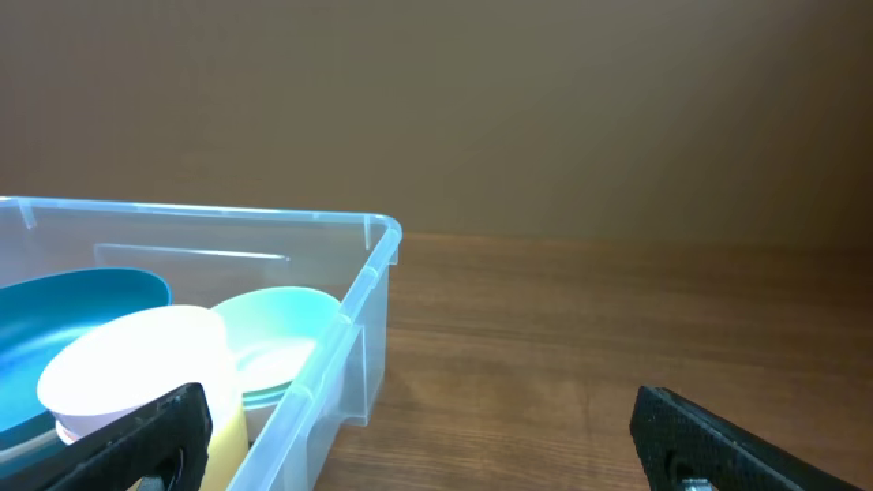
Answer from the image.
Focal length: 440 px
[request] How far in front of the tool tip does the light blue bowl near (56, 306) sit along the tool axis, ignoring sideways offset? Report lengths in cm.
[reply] 24.5 centimetres
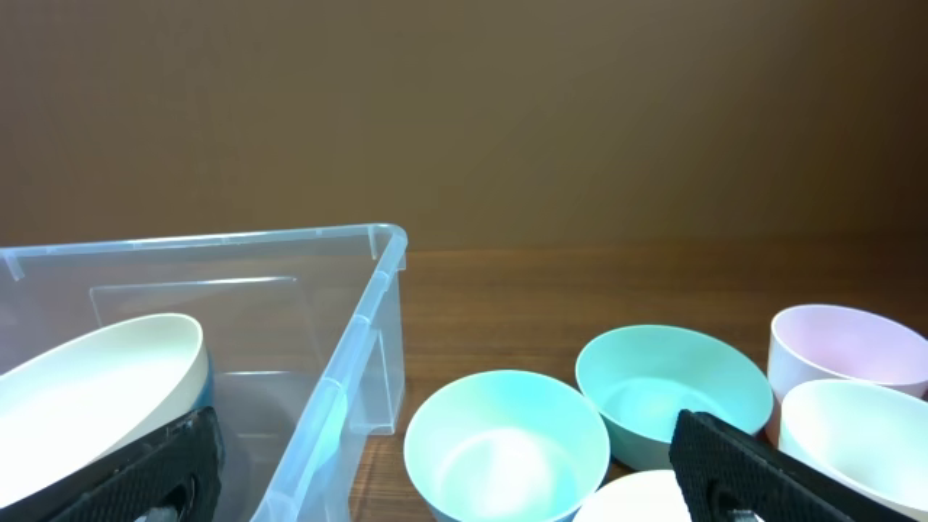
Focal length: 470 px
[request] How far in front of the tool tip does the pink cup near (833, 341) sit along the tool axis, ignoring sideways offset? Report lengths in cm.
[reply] 18.6 centimetres
